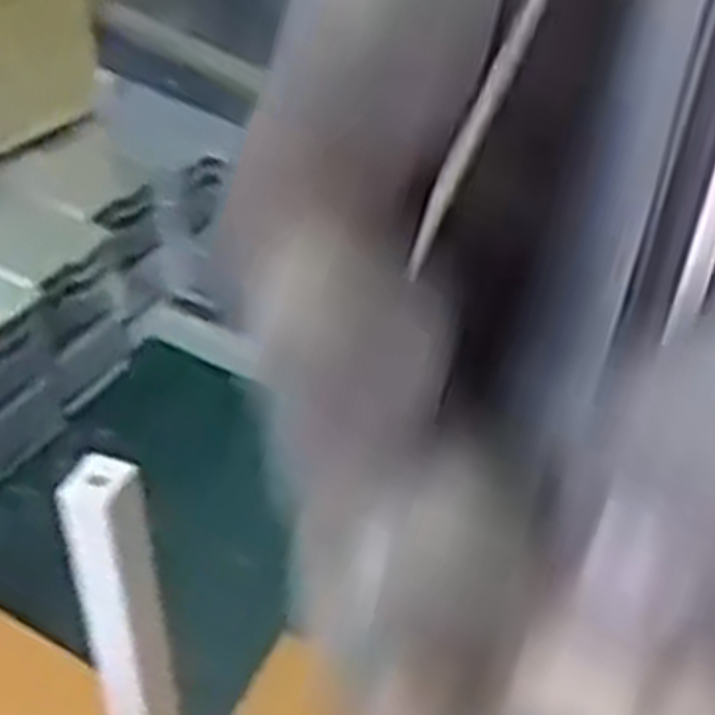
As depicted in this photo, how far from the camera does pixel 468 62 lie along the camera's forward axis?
13.7 centimetres

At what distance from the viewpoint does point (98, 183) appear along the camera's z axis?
0.748 m

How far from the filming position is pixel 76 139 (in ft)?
2.513

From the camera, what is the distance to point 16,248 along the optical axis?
0.709 meters

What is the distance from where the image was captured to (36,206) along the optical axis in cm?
73.2

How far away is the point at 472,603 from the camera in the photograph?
0.144 metres

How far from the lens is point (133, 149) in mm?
772

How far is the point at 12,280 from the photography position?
694 millimetres

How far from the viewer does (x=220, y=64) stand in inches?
38.11
